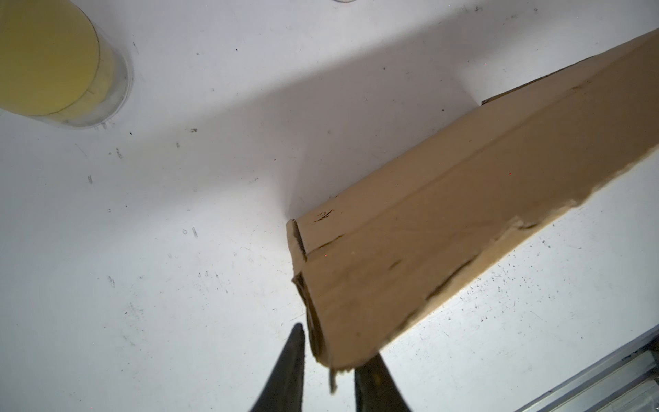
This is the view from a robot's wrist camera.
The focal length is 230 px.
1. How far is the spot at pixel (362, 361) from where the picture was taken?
The spot at pixel (362, 361) sits about 7.1 cm away.
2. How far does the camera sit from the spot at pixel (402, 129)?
29.2 cm or so.
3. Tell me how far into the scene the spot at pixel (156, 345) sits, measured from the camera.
Its depth is about 25.4 cm.
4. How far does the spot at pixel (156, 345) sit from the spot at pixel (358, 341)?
The distance is about 28.6 cm.
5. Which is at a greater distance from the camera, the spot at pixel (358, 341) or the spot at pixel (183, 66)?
The spot at pixel (183, 66), I'd say.
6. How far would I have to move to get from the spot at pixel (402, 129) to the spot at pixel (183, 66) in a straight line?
Best guess: 27.2 cm.
